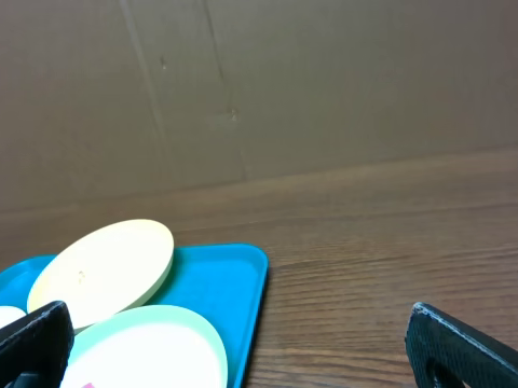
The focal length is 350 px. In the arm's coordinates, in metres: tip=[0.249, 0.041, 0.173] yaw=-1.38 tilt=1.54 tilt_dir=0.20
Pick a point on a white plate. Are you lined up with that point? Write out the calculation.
White plate: at (105, 275)
Where the gripper would land if lowered vertically: below the picture
Gap right in the picture ≈ -0.226 m
Gap up in the picture ≈ 0.293 m
Picture right, in the arm's axes = (cos(yaw), sin(yaw)) = (cos(-1.38), sin(-1.38)) = (0.190, -0.982)
Picture up, in the arm's axes = (-sin(yaw), cos(yaw)) = (0.982, 0.190)
Move = gap right · picture right + gap up · picture up = -0.226 · (0.190, -0.982) + 0.293 · (0.982, 0.190) = (0.245, 0.278) m
New position = tip + move = (0.249, 0.041) + (0.245, 0.278) = (0.494, 0.319) m
Distance to move = √(0.245² + 0.278²) = 0.371 m
Lined up (within 0.02 m)? 0.371 ≥ 0.02, so no
